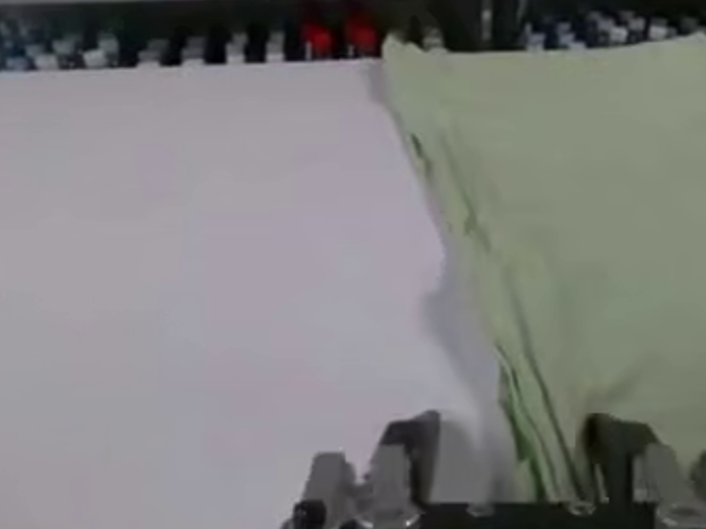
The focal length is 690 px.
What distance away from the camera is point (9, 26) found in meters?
1.431

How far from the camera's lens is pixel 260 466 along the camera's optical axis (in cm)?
24.0

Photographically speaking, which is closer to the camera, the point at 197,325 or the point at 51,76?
the point at 197,325

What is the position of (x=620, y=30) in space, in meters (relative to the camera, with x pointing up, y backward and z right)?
(0.450, -1.258, 0.511)

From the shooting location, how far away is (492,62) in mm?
524

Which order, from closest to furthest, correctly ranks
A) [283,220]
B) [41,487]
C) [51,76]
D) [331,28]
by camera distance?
[41,487] → [283,220] → [51,76] → [331,28]

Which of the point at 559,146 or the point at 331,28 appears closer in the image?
the point at 559,146

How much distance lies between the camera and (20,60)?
1297mm

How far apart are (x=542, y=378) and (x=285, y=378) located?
9.8cm

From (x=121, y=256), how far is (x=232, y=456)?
147 millimetres

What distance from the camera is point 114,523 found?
0.747 feet

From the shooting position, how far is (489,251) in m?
0.323

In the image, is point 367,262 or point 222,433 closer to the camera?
point 222,433

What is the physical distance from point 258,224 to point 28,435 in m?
0.148

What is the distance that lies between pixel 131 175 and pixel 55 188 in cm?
3.9

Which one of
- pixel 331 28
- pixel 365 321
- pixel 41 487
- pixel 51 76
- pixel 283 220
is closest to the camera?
pixel 41 487

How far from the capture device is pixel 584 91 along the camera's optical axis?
0.470 metres

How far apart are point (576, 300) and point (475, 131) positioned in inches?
6.88

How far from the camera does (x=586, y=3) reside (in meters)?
1.410

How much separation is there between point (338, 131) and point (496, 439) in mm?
273

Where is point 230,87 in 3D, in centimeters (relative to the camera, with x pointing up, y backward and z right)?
(13.0, -53.2, -8.7)

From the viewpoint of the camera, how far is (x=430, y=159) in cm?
40.6

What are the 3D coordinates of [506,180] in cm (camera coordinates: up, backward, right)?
(4.7, -38.0, 8.7)
